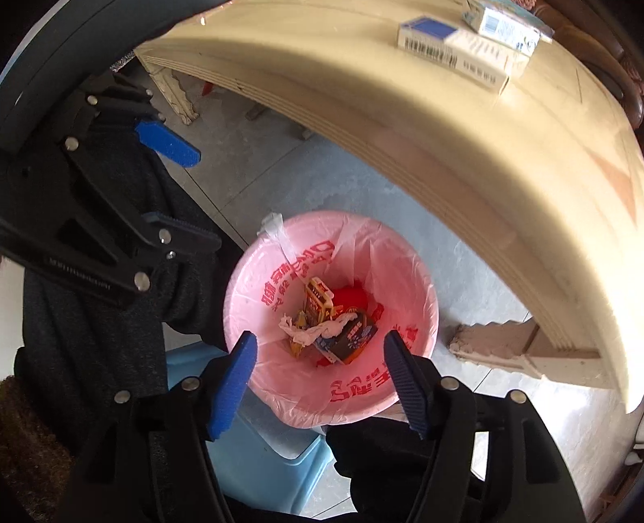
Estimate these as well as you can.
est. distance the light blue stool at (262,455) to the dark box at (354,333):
10.6 in
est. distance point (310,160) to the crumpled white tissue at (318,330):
18.3 in
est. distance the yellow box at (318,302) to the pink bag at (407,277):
7.3 in
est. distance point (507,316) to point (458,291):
6.5 in
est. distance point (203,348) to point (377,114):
16.0 in
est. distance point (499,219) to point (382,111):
4.2 in
